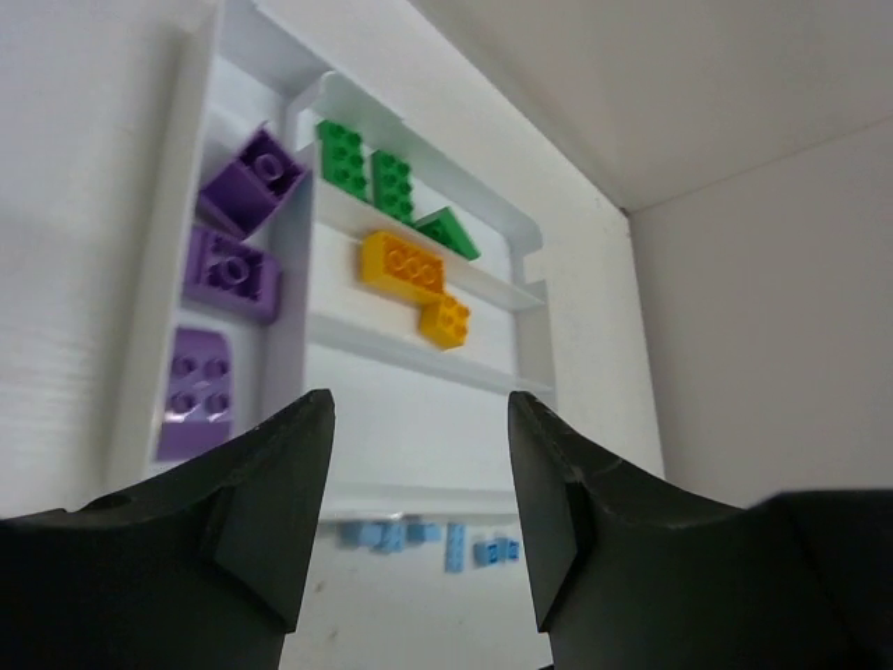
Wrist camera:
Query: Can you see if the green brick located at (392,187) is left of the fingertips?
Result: Yes.
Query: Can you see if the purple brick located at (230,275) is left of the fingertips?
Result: Yes.
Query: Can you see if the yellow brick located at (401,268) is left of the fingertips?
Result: Yes.
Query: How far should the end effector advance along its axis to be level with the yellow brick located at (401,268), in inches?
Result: Roughly 7.2 in.
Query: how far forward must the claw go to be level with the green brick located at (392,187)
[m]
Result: Roughly 0.255 m.
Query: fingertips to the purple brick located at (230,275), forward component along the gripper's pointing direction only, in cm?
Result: Roughly 11.6 cm.
